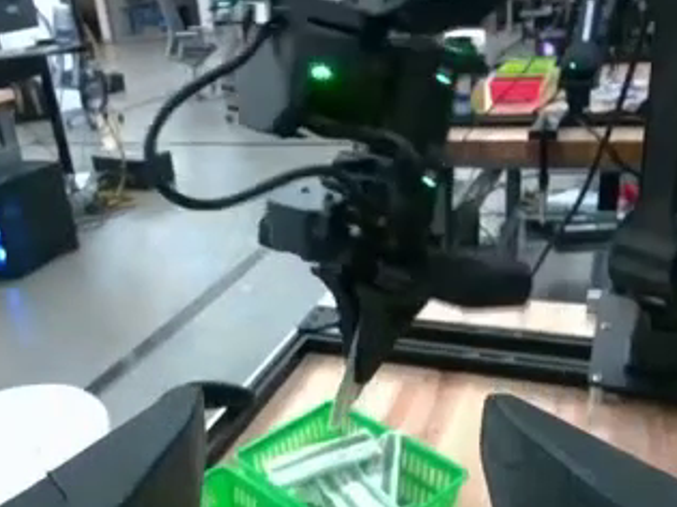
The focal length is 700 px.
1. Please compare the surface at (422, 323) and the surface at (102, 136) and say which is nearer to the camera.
The surface at (422, 323), it seems.
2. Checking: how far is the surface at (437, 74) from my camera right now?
Roughly 41 centimeters from the viewpoint.
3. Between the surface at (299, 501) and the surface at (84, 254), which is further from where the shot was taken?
The more distant is the surface at (84, 254).
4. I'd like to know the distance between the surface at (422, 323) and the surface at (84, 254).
Straight line: 324 centimeters.
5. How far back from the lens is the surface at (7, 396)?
Its depth is about 36 centimeters.
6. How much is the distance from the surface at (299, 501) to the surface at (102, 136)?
I get 501 centimeters.
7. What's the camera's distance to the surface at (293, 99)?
Approximately 36 centimeters.
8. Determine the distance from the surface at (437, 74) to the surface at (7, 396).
Around 30 centimeters.
